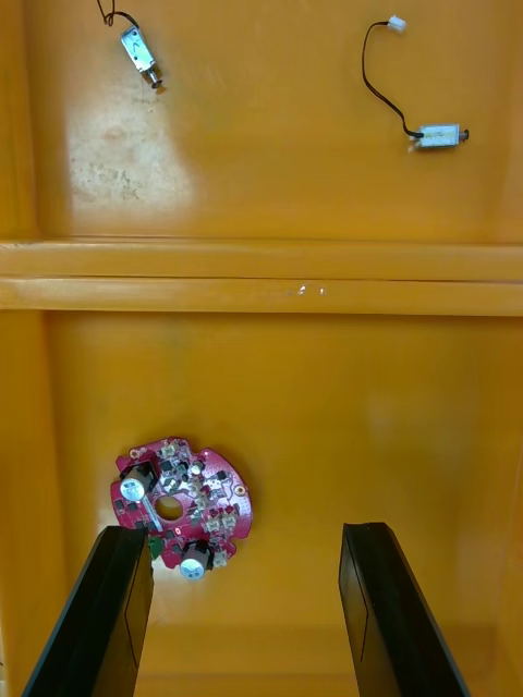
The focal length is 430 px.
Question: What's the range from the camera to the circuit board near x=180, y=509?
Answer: 27 cm

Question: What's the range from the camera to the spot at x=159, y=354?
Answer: 26 cm

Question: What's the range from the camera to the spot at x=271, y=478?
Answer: 28 cm

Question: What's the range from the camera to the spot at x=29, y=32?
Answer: 23 cm

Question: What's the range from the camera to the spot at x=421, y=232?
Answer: 25 cm

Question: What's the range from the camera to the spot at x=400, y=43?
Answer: 23 cm

